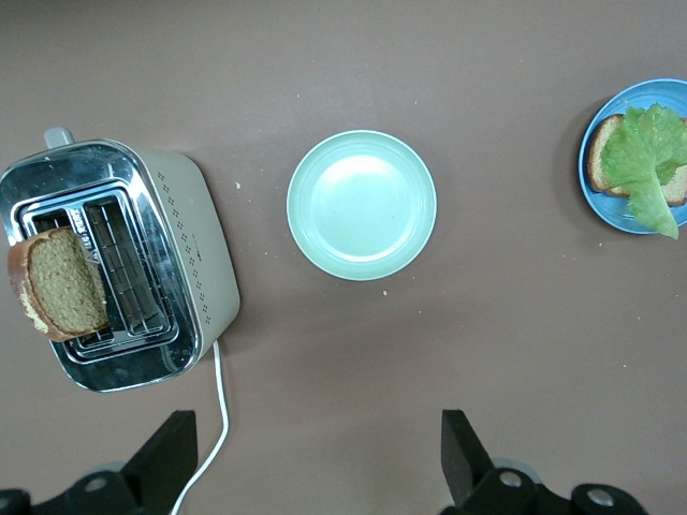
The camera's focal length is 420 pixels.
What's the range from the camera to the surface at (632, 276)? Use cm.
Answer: approximately 59.2 centimetres
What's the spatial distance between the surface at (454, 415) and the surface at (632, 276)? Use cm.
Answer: approximately 58.5 centimetres
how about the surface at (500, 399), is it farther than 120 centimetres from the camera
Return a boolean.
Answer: false
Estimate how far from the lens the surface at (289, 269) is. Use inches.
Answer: approximately 23.2 inches
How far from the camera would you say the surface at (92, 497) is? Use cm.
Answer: approximately 9.8 centimetres
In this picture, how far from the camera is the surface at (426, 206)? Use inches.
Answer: approximately 21.9 inches
